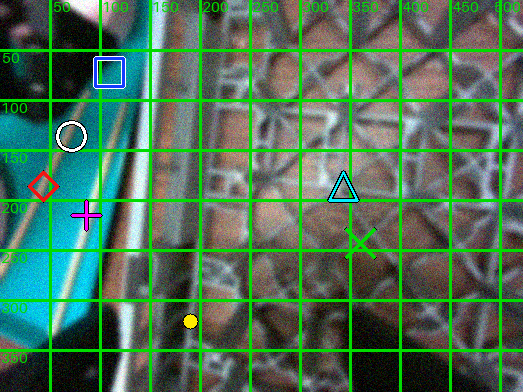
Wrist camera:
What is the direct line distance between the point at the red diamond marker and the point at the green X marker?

293 mm

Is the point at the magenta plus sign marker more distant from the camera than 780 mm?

Nope

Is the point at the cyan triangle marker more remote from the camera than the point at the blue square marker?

Nope

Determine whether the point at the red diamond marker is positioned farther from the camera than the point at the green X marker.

Yep

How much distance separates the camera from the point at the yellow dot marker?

287 mm

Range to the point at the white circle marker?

321 mm

